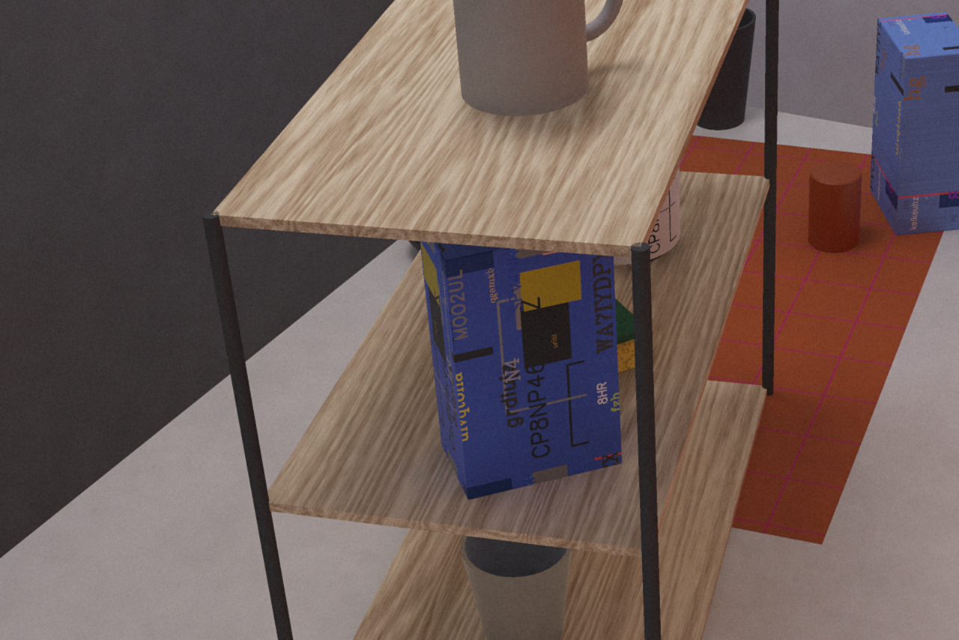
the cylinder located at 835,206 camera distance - 157.7 cm
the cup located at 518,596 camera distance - 112.5 cm
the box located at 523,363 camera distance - 97.0 cm
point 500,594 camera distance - 112.7 cm
